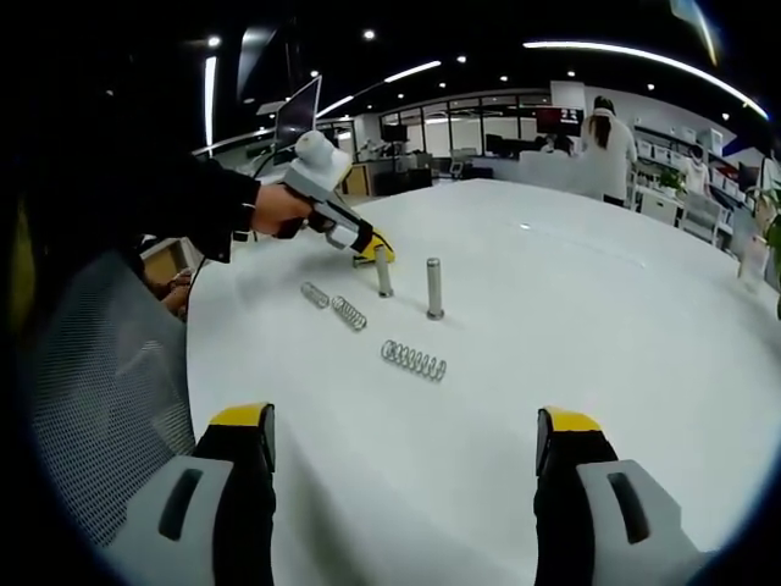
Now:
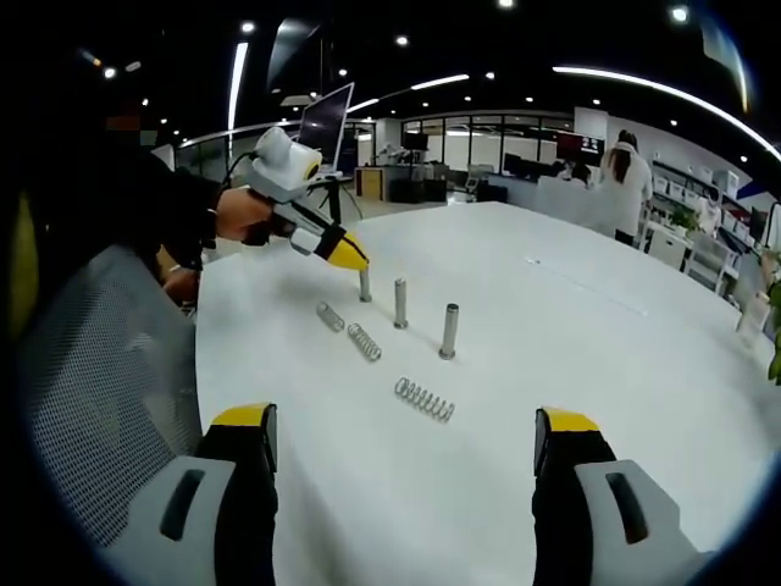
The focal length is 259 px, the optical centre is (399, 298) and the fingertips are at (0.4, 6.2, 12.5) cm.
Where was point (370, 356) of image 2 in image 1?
[355, 326]
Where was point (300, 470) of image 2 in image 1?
[298, 453]
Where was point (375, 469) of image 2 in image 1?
[365, 438]
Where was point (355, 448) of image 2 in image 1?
[344, 418]
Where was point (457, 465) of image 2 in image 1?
[453, 426]
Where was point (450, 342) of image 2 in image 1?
[437, 301]
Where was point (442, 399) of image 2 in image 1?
[432, 357]
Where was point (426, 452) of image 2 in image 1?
[419, 414]
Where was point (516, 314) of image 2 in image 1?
[506, 273]
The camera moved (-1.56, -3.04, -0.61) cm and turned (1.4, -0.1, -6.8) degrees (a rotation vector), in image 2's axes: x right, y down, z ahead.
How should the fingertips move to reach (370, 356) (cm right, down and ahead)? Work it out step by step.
Match in image 1: (355, 326)
Lens distortion: small
Corrected for the turn = (355, 326) rotated by (-1.4, 0.1, 6.8) degrees = (352, 327)
Parallax in y = 327 - 356 = -29 px
Pixels from centre = 327 - 298 = 29 px
Depth = (focal length · move down - pixels from centre · move ahead) / parallax = (259 · (-3.04) - 29 · (-0.61)) / (-29) = (-787.36 - (-17.69)) / (-29) = -769.67 / (-29) = 26.5 cm
Right of the camera ≈ -3.0 cm
Down from the camera ≈ 6.1 cm
Offset = (right, down, depth) - fingertips = (-3.0, 6.1, 26.5) - (0.4, 6.2, 12.5) = (-3.4, -0.1, 14.0) cm
Is that point where the fingertips would close? no
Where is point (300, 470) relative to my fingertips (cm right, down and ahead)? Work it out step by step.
Match in image 1: (298, 453)
Lens distortion: too large to triangulate
Depth ≈ 14.7 cm
Right of the camera ≈ -7.1 cm
Down from the camera ≈ 12.5 cm
Offset = (right, down, depth) - fingertips = (-7.1, 12.5, 14.7) - (0.4, 6.2, 12.5) = (-7.5, 6.3, 2.2) cm
Is that point where the fingertips would close? no
